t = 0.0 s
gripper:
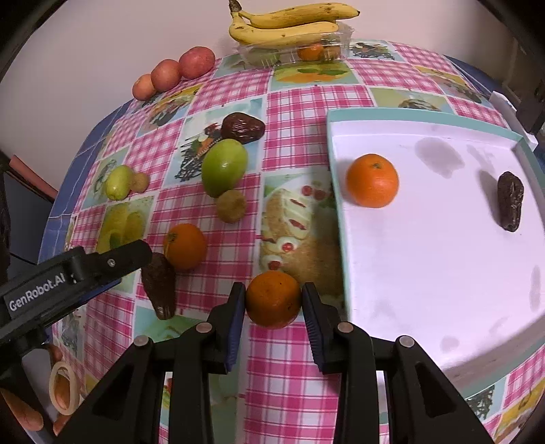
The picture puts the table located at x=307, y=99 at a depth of 19.7 cm.
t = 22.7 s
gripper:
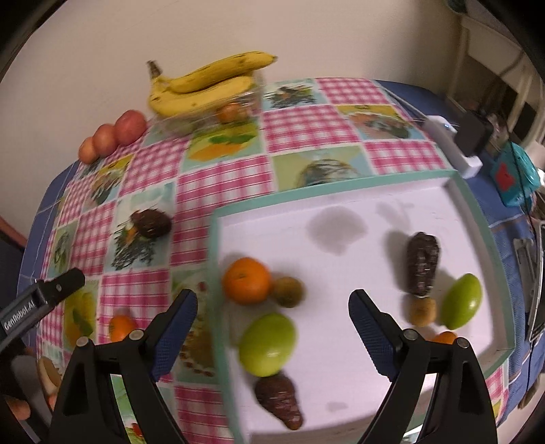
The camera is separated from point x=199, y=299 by 18.2 cm.
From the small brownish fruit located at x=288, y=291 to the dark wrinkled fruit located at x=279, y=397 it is 8.0 cm.
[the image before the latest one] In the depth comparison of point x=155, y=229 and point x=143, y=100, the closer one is point x=155, y=229.
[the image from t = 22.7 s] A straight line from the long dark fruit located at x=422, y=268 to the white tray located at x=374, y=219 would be 7.1 cm long.
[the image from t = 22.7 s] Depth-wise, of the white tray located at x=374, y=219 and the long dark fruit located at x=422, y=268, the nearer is the long dark fruit.
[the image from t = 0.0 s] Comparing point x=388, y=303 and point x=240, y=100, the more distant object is point x=240, y=100.
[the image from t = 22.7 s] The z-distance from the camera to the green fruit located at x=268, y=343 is 12.4 cm.
